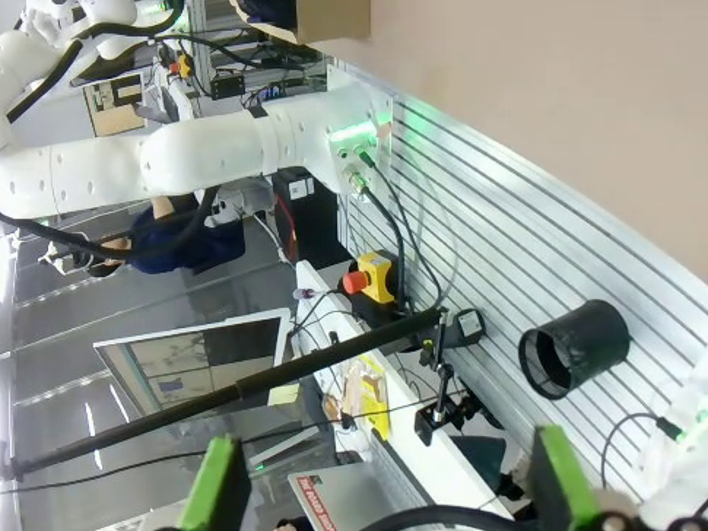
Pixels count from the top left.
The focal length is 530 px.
**Depth check: which is nearer the camera, the surface at (x=18, y=315) or the surface at (x=673, y=80)?**
The surface at (x=673, y=80), it seems.

**Estimate, in the real 3D scene, the distance from the surface at (x=343, y=433) to the surface at (x=88, y=496).**
Roughly 2423 mm.

**Do you think the surface at (x=343, y=433) or the surface at (x=88, y=496) is closer to the camera?**
The surface at (x=343, y=433) is closer to the camera.

